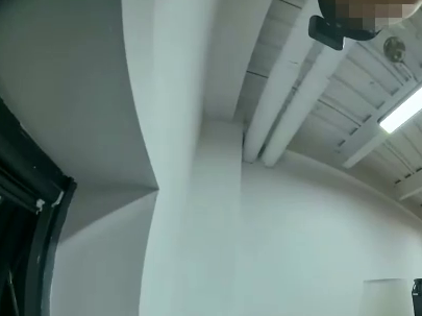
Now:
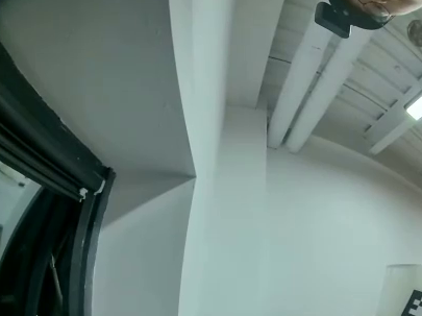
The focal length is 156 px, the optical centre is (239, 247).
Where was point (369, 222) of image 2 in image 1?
[343, 234]
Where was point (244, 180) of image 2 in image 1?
[218, 194]
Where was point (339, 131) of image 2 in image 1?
[313, 147]
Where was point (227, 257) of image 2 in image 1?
[200, 273]
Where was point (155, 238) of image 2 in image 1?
[113, 255]
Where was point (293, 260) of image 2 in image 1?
[269, 274]
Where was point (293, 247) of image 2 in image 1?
[268, 261]
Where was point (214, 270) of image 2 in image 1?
[186, 288]
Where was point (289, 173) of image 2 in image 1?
[264, 187]
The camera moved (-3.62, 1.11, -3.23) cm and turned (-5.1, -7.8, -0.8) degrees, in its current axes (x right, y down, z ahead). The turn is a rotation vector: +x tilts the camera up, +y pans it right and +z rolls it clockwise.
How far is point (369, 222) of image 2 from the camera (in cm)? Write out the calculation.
In image 1: (343, 234)
Lens distortion: too large to triangulate
Depth by eye ≈ 141.9 cm
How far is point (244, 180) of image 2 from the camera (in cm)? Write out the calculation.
In image 1: (218, 194)
Lens distortion: small
With the camera's turn undone = (218, 194) rotated by (5.1, 7.8, 0.8) degrees = (240, 178)
Parallax in x = 240 − 244 = -4 px, too small to triangulate
Depth by eye ≈ 111.0 cm
